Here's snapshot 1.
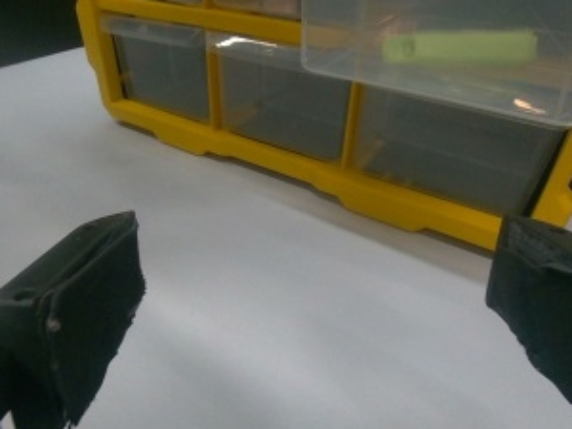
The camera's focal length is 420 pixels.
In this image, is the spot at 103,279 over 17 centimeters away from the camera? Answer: No
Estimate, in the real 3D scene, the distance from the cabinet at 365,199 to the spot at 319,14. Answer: About 14.5 centimeters
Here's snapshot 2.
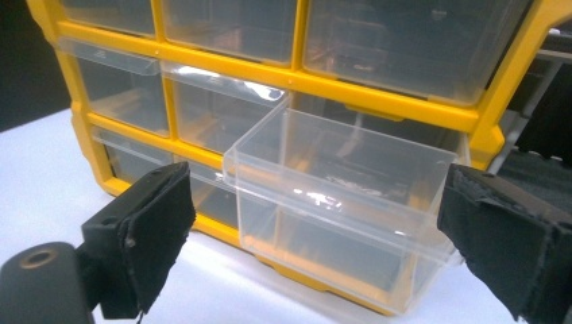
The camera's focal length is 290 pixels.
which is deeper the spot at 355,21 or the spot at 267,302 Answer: The spot at 267,302
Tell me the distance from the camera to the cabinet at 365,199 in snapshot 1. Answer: About 29.2 centimeters
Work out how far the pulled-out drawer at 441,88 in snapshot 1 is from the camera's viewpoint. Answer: About 16.5 centimeters
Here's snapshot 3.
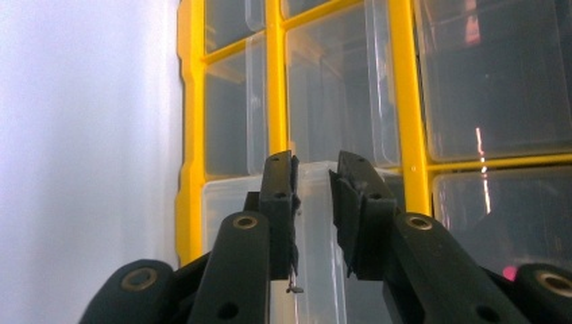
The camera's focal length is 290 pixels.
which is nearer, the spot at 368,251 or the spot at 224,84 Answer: The spot at 368,251
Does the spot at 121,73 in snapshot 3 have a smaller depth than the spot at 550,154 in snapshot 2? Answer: Yes
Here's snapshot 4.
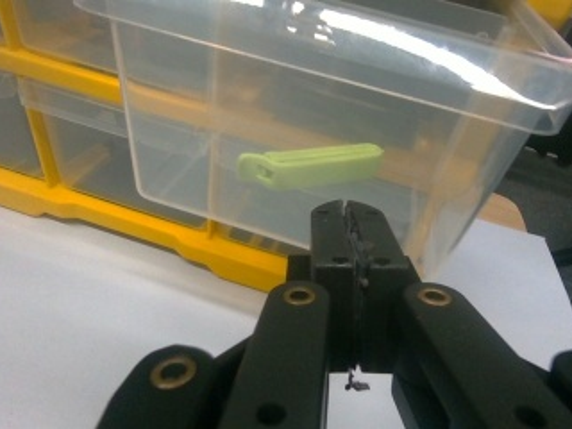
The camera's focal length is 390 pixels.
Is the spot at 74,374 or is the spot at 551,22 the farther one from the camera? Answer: The spot at 74,374
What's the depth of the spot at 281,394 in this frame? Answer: About 5.1 centimeters
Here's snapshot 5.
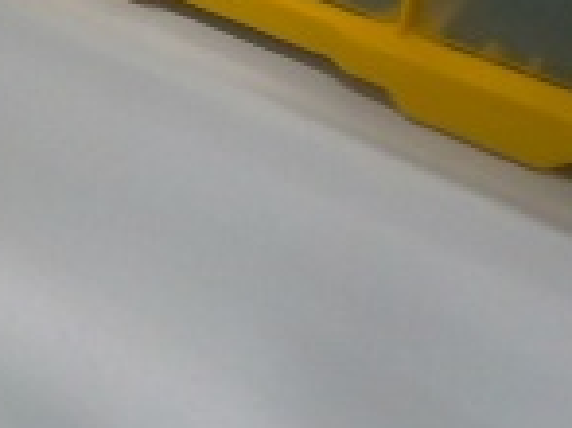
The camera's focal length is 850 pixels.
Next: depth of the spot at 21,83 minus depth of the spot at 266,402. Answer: About 8.0 centimeters
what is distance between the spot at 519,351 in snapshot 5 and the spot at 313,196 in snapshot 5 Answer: About 7.4 centimeters
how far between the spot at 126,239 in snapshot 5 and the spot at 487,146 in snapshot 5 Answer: About 12.5 centimeters
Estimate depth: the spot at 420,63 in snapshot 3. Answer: About 17.5 centimeters
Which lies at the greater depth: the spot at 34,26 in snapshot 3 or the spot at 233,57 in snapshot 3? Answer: The spot at 233,57 in snapshot 3
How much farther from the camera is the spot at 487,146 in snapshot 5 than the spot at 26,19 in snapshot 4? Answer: 7.5 centimeters
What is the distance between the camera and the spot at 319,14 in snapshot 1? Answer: About 17.3 centimeters
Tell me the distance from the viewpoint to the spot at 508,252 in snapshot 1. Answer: About 7.9 centimeters
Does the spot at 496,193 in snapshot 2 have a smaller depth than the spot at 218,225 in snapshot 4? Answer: Yes
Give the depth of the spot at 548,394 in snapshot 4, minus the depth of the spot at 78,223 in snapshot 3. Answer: -15.9 centimeters
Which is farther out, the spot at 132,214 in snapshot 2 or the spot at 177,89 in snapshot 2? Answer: The spot at 177,89 in snapshot 2
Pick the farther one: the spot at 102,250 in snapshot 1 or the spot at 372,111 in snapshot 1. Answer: The spot at 372,111 in snapshot 1
